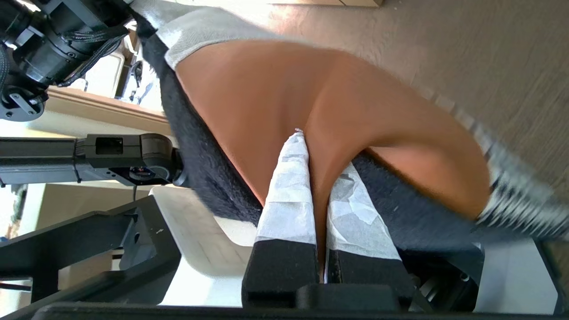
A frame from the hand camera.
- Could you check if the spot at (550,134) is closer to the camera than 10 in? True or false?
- false
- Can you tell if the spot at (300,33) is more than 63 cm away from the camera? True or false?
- true
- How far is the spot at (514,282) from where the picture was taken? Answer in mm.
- 395 mm
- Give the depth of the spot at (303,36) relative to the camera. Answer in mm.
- 1223 mm
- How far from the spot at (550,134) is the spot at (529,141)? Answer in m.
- 0.034 m
